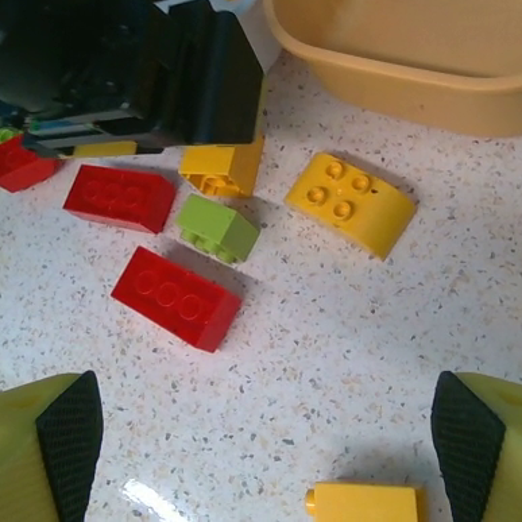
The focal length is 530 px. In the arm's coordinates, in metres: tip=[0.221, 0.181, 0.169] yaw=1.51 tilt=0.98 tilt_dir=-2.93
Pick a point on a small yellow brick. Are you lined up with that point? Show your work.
Small yellow brick: at (364, 502)
Going straight down, the gripper lands at: (404, 438)
Gap right in the picture ~ -0.013 m
Gap up in the picture ~ -0.023 m
Picture right, in the arm's axes = (cos(yaw), sin(yaw)) = (cos(1.51), sin(1.51)) = (0.061, 0.998)
Picture up, in the arm's axes = (-sin(yaw), cos(yaw)) = (-0.998, 0.061)
Move = gap right * picture right + gap up * picture up = -0.013 * (0.061, 0.998) + (-0.023) * (-0.998, 0.061) = (0.022, -0.014) m
New position = tip + move = (0.221, 0.181) + (0.022, -0.014) = (0.243, 0.167) m
Length of the move = sqrt(0.022**2 + (-0.014)**2) = 0.026 m
Lined up (within 0.02 m)? 0.026 >= 0.02, so no
